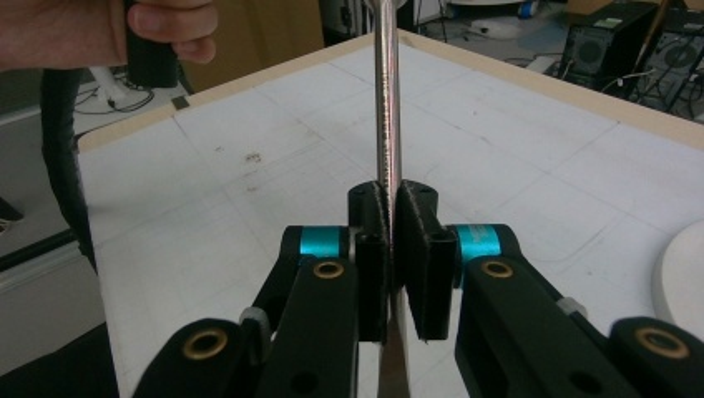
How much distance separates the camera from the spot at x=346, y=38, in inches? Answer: 87.1 in
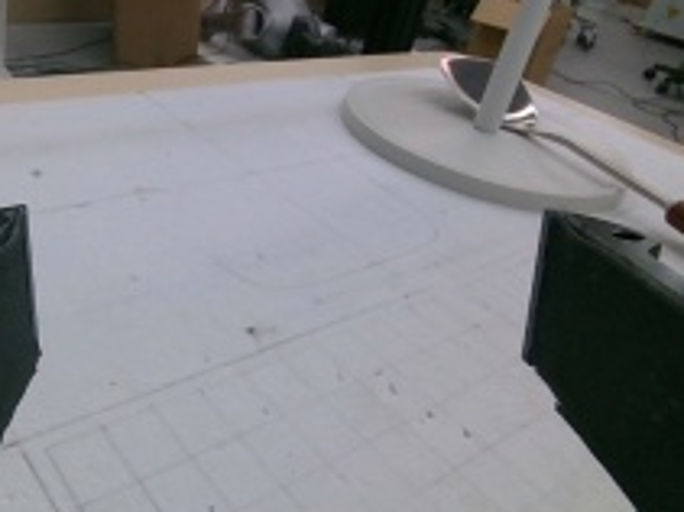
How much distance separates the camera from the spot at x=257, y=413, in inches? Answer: 9.9 in
